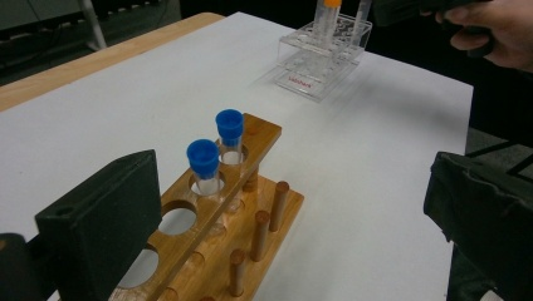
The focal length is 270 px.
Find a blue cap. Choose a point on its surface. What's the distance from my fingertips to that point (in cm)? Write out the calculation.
Where the fingertips would meet: at (289, 168), depth ≈ 11.4 cm
Blue cap: at (203, 149), depth ≈ 14.2 cm
Ahead = object depth - fingertip depth = 14.2 - 11.4 = 2.8 cm
Right of the fingertips ≈ -4.3 cm
Down from the fingertips ≈ -0.8 cm
Distance = sqrt(ahead^2 + right^2 + down^2) = sqrt(2.8^2 + (-4.3)^2 + (-0.8)^2) = 5.2 cm
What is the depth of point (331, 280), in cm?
21.8
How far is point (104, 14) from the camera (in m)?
2.027
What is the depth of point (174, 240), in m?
0.144
